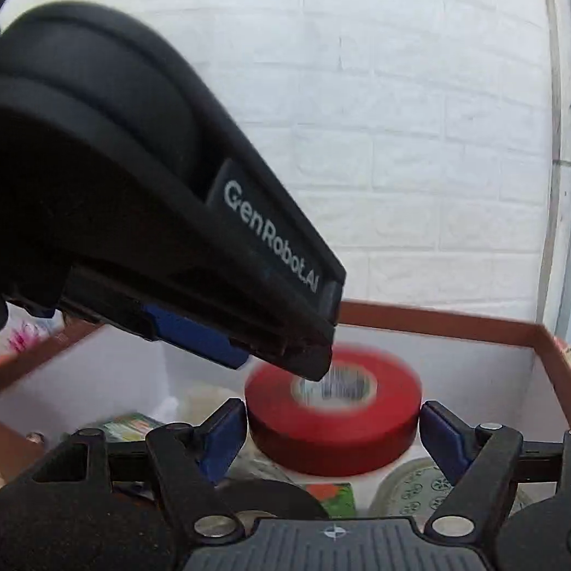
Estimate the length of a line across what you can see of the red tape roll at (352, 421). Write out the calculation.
Actual size ≈ 5.3 cm
Edges: (250, 427), (420, 397)
Apparent size = √((420 - 250)² + (427 - 397)²) = 173 px
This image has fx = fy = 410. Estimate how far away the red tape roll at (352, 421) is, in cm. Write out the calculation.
Distance = focal length × actual size / apparent size = 410 × 5.3 / 173 = 12.6 cm
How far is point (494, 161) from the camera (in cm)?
50.4
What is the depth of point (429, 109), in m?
0.463
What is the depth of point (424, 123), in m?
0.467
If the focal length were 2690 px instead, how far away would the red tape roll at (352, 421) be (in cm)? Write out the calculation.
Distance = focal length × actual size / apparent size = 2690 × 5.3 / 173 = 82.4 cm
